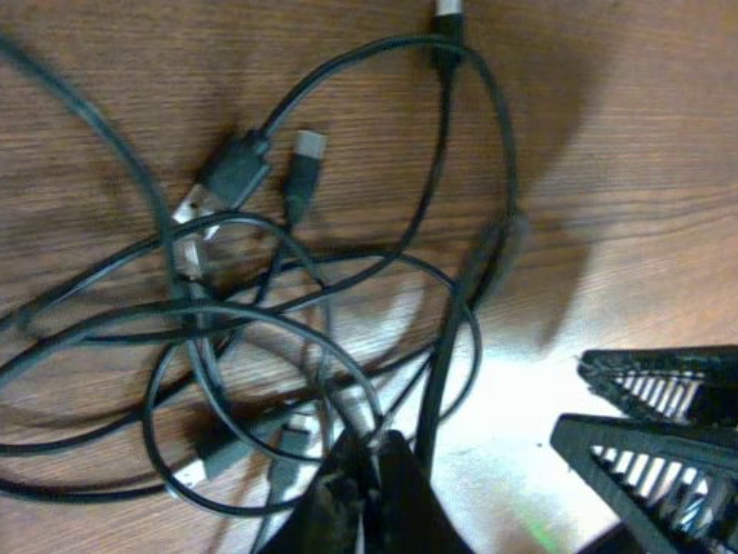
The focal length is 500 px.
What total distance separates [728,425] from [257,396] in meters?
0.230

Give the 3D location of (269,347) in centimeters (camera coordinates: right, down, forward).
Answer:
(-3.6, 2.5, 18.3)

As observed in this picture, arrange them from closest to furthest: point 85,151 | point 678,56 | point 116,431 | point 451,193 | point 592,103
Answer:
point 85,151
point 116,431
point 451,193
point 592,103
point 678,56

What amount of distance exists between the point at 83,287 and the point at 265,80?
7.8 centimetres

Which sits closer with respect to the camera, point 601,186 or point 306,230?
point 306,230

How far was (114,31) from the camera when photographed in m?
0.125

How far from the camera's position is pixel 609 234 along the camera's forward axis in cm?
27.1

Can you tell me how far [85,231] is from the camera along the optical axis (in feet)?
0.452

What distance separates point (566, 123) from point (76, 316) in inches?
8.08

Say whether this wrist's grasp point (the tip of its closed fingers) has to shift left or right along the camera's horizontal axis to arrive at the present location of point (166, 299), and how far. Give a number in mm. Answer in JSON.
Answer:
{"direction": "left", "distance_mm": 64}

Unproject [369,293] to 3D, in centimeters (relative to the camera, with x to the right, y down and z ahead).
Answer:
(0.0, 0.6, 19.8)

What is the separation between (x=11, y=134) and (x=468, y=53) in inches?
5.50

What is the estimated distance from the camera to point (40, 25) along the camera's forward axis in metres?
0.117

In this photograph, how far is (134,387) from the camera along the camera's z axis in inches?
6.37

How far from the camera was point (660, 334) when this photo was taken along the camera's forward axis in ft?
1.158

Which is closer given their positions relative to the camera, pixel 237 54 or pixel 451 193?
pixel 237 54

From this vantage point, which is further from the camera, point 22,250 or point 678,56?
point 678,56

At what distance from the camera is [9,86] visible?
118mm

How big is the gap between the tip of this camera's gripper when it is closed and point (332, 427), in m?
0.122

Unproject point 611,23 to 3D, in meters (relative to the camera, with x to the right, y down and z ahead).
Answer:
(0.106, -0.110, 0.213)

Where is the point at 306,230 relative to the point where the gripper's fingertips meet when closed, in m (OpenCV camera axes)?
(-0.023, -0.050, 0.078)

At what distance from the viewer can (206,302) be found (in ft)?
0.505

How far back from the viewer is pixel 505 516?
33.1 centimetres

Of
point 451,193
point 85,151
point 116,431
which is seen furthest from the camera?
point 451,193

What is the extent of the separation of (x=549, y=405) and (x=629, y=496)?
0.129 m

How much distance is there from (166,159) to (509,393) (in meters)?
0.216

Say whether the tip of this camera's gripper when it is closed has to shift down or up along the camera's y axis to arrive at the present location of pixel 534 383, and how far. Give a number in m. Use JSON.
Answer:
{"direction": "down", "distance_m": 0.028}
